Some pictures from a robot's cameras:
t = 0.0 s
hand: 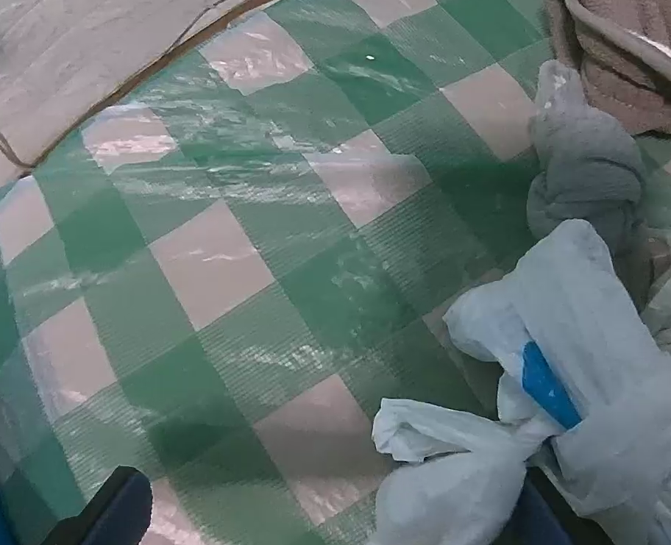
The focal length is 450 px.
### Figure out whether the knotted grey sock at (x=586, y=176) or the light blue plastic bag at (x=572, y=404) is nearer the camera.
light blue plastic bag

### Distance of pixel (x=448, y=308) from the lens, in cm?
12.6

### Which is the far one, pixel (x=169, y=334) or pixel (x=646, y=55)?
pixel (x=169, y=334)

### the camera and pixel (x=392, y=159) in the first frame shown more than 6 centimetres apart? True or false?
True

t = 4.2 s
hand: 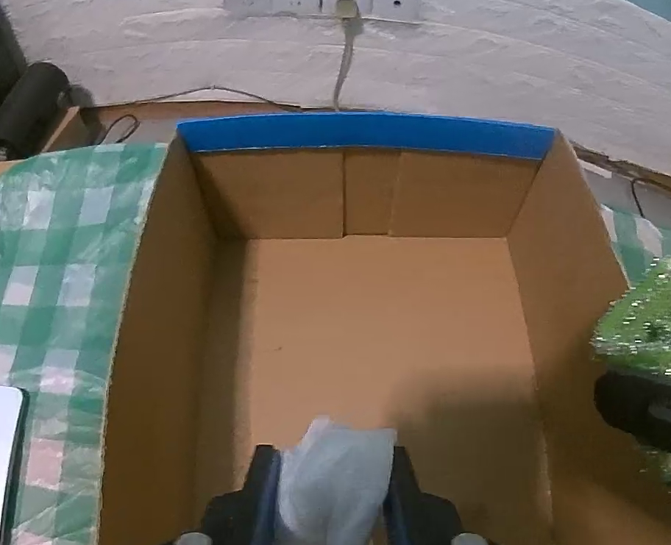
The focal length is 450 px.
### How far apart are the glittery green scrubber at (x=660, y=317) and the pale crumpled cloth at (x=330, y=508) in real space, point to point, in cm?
11.5

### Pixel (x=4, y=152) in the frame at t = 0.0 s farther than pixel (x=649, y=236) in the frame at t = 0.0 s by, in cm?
49.5

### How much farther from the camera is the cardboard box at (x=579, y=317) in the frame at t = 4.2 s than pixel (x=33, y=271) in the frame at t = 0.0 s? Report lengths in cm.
7.9

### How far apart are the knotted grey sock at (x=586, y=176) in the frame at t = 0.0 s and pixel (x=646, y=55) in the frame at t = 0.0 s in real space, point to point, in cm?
4.4

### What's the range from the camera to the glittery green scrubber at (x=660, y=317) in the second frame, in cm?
11.6

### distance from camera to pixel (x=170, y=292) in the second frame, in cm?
23.0

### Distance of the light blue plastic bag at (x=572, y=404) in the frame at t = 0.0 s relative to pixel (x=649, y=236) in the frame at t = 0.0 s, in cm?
6.4

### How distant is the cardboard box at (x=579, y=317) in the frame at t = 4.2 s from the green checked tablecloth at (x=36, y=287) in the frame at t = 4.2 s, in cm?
38.7

